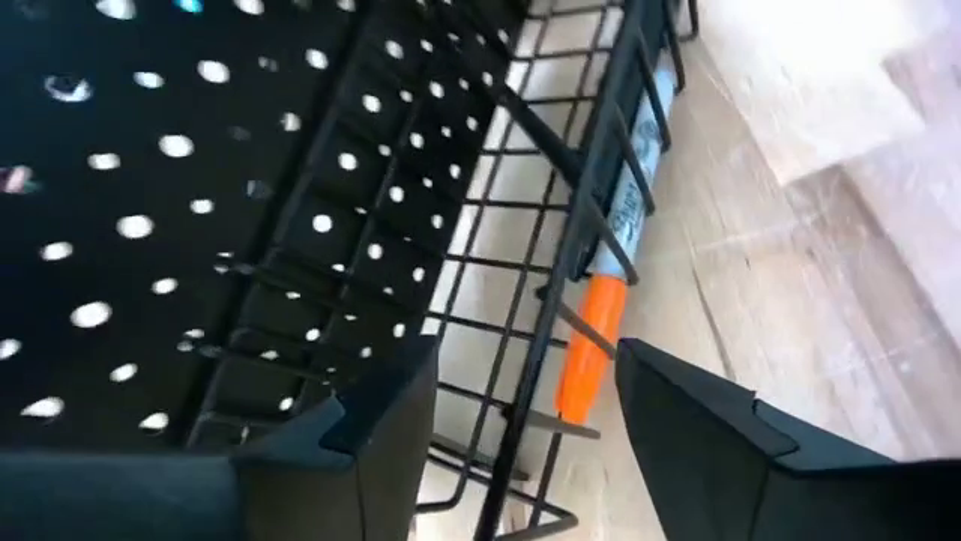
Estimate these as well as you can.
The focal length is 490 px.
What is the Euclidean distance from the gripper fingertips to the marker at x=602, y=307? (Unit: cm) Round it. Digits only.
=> 6
